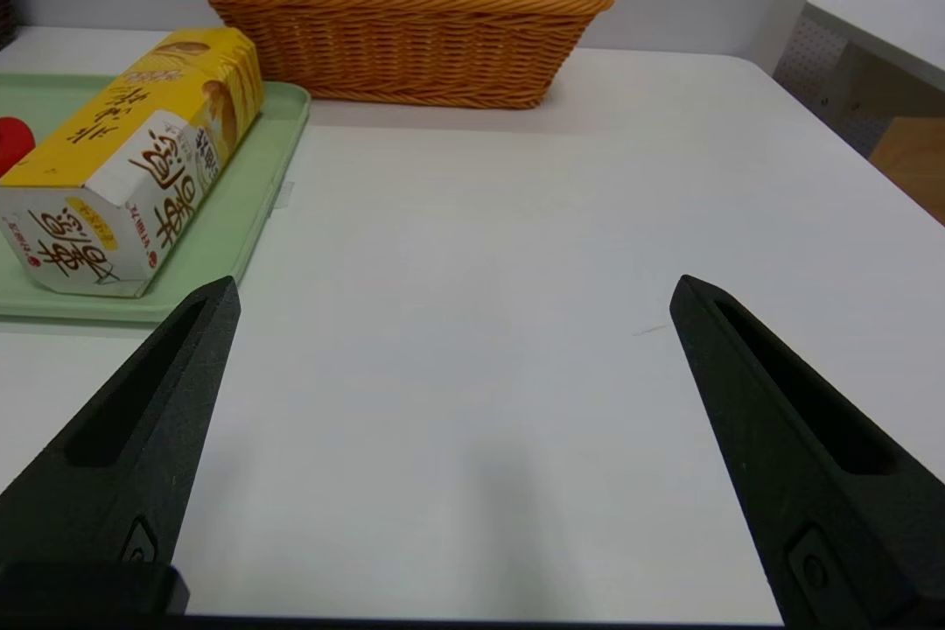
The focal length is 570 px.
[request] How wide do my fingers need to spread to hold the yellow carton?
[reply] about 7.4 centimetres
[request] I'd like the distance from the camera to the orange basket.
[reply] about 40.9 centimetres
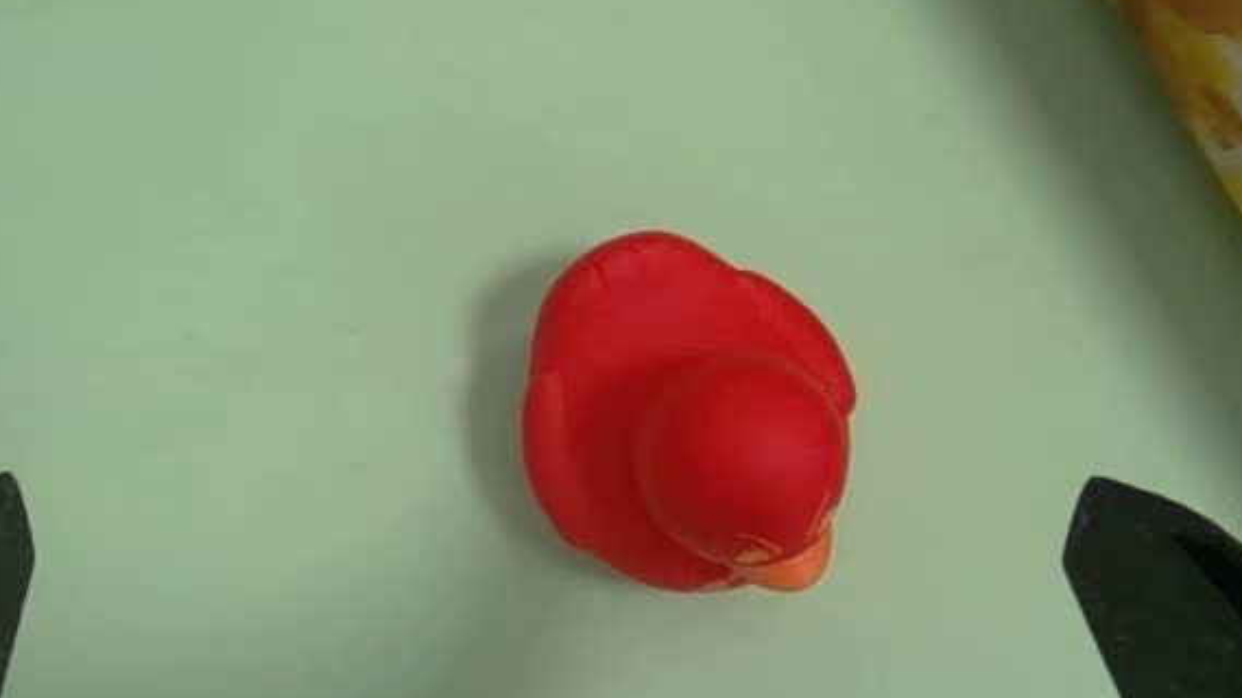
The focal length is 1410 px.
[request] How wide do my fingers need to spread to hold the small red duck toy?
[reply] about 4.5 centimetres
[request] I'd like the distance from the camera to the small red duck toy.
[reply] about 17.7 centimetres
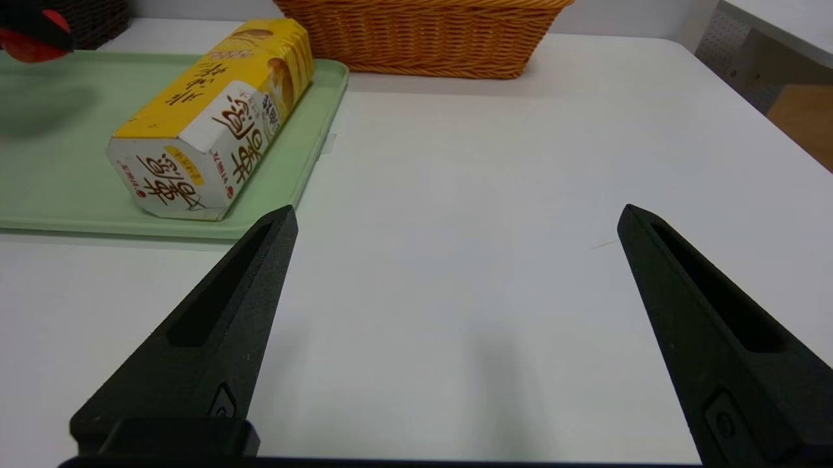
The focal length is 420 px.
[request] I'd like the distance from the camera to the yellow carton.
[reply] about 23.1 centimetres
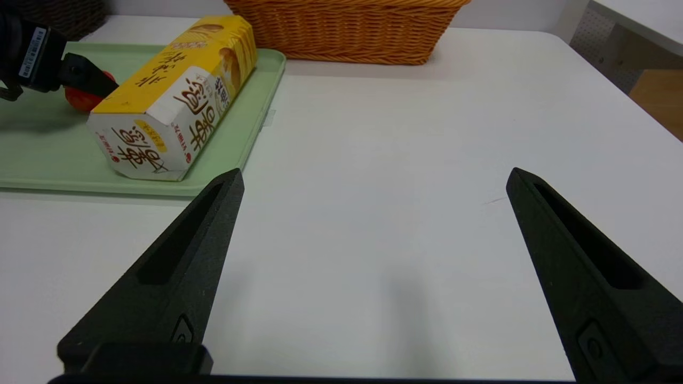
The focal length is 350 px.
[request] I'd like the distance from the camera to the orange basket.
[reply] about 40.7 centimetres
